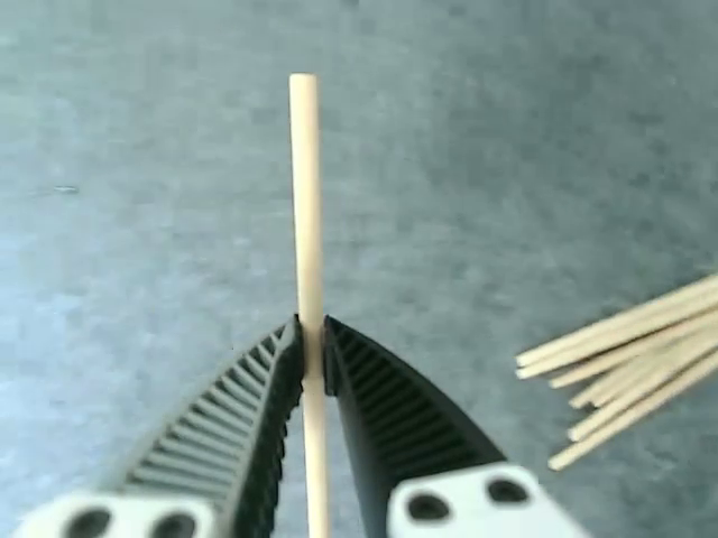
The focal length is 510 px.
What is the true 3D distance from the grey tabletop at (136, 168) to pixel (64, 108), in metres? Approximately 0.044 m.
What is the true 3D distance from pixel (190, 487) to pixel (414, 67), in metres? Approximately 0.187 m.
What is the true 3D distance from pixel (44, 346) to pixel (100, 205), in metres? Approximately 0.080 m.
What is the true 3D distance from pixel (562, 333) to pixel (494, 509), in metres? Approximately 0.165 m.
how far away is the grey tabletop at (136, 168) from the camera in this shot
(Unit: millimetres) Roughly 238 mm from the viewpoint.
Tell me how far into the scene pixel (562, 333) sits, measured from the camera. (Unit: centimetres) I'd estimate 22.1 cm.
